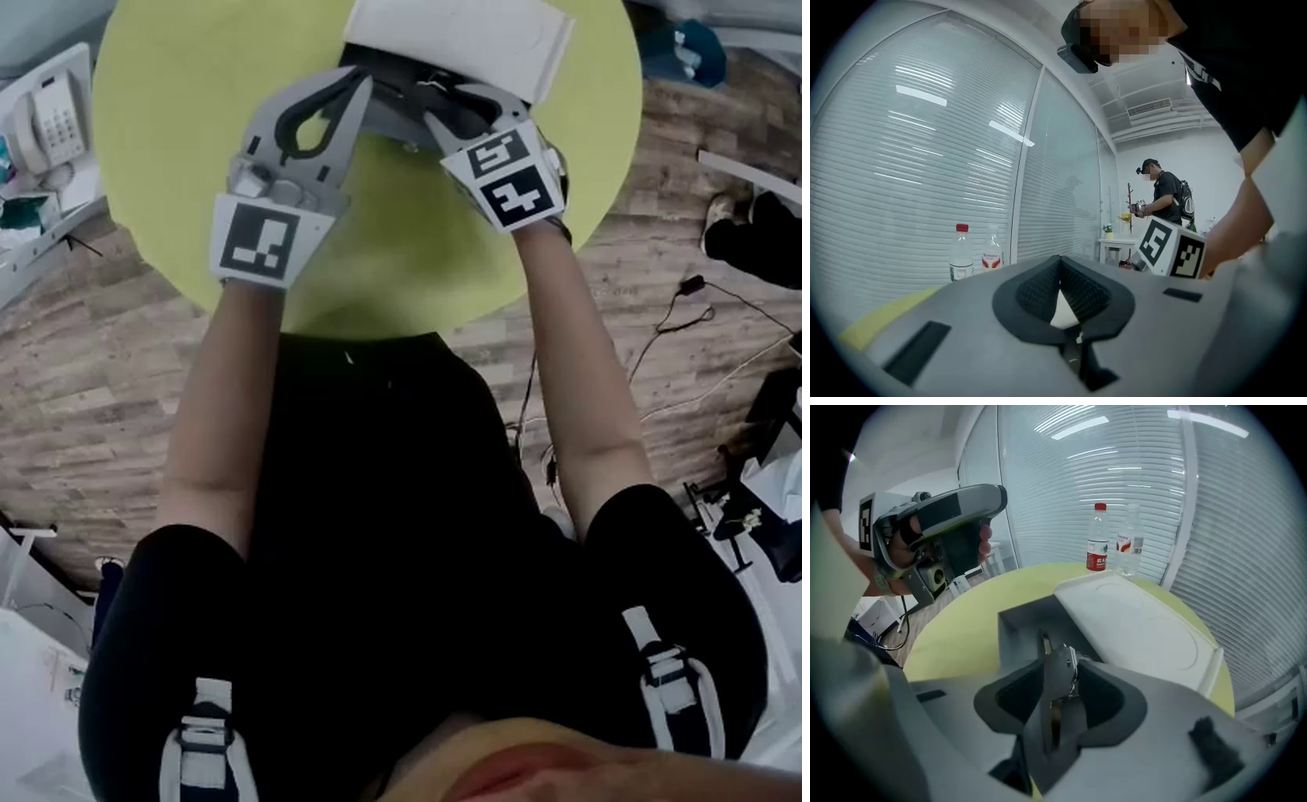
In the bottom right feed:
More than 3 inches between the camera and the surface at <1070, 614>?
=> Yep.
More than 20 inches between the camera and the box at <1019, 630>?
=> Nope.
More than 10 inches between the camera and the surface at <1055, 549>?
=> Yep.
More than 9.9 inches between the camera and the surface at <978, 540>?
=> Nope.
